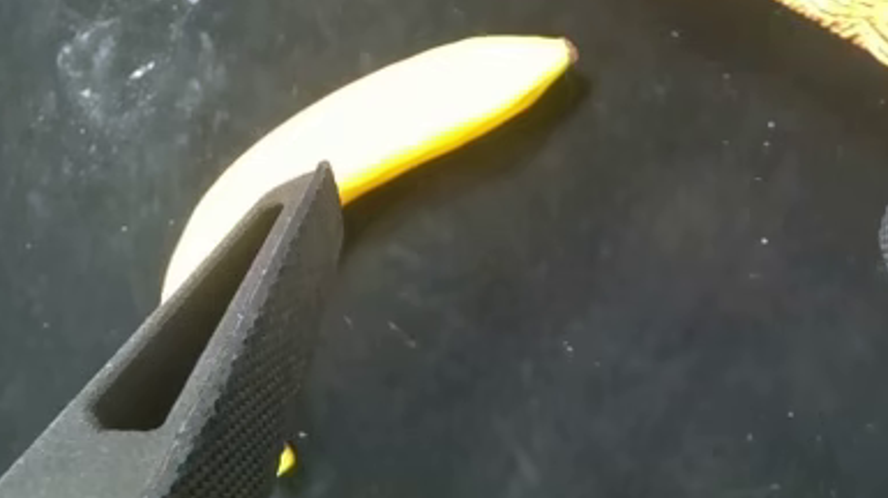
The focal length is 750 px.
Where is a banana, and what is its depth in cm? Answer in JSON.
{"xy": [365, 137], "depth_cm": 25.4}
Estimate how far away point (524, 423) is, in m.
0.265
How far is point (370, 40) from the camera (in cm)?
28.3
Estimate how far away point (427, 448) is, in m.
0.270
